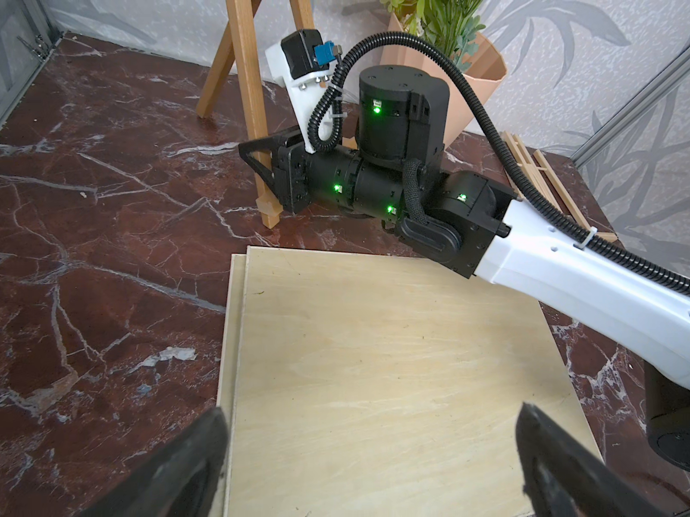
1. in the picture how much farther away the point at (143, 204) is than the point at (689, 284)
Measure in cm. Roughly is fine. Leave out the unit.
19
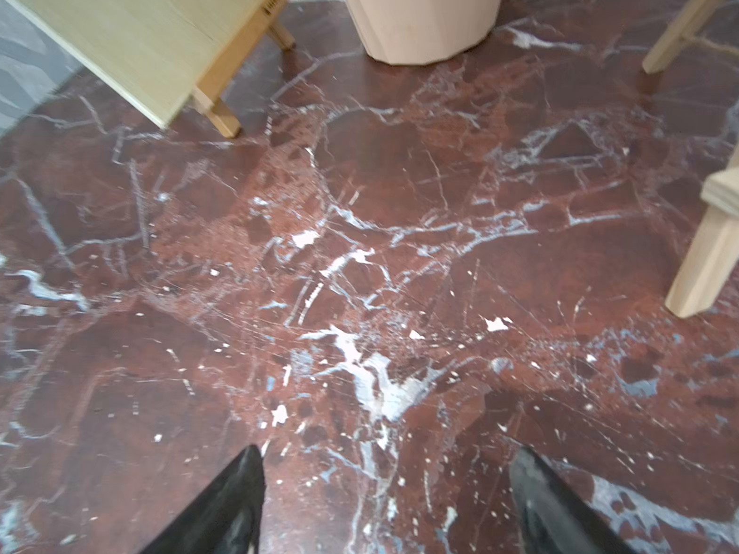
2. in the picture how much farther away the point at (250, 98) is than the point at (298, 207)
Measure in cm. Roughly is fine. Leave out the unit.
10
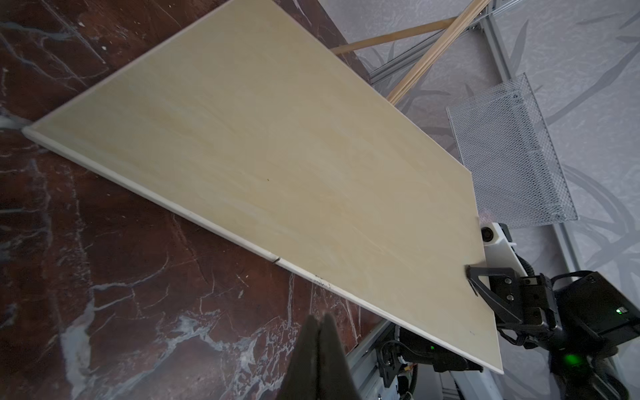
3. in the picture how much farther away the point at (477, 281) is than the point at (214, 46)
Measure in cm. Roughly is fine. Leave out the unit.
6
